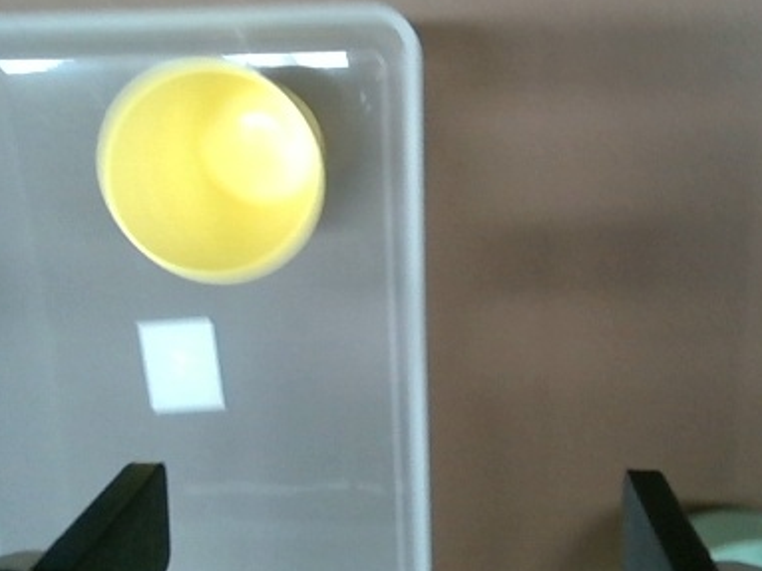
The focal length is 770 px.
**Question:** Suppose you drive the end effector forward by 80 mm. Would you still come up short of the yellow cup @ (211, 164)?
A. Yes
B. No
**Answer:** A.

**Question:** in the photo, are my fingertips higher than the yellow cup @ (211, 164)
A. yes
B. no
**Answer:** B.

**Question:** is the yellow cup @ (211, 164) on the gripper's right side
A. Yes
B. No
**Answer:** B.

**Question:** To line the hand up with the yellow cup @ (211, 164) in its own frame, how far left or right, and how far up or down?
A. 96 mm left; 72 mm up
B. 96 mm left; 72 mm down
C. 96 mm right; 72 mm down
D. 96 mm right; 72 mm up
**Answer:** A.

